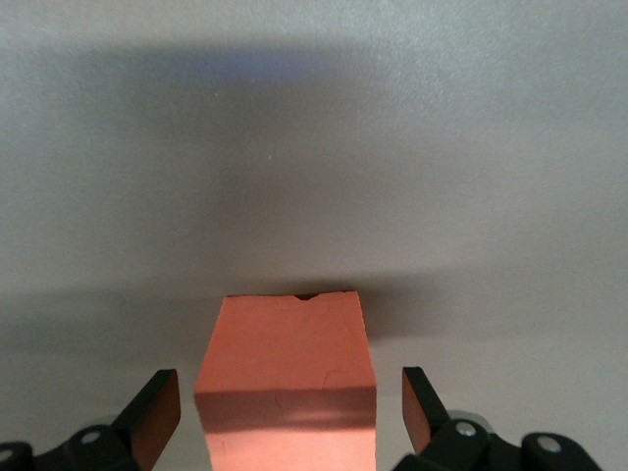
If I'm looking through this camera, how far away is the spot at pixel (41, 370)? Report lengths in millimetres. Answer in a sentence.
Seen from the camera, the spot at pixel (41, 370) lies at a depth of 197mm.

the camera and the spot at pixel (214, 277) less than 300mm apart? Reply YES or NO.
YES

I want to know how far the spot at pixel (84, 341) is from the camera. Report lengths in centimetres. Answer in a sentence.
The z-distance from the camera to the spot at pixel (84, 341) is 19.0cm.

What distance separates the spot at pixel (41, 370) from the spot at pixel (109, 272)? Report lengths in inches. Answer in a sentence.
The distance from the spot at pixel (41, 370) to the spot at pixel (109, 272) is 3.0in.

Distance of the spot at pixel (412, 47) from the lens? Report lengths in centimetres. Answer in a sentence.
Seen from the camera, the spot at pixel (412, 47) lies at a depth of 13.8cm.

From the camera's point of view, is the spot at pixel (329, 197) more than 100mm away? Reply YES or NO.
YES

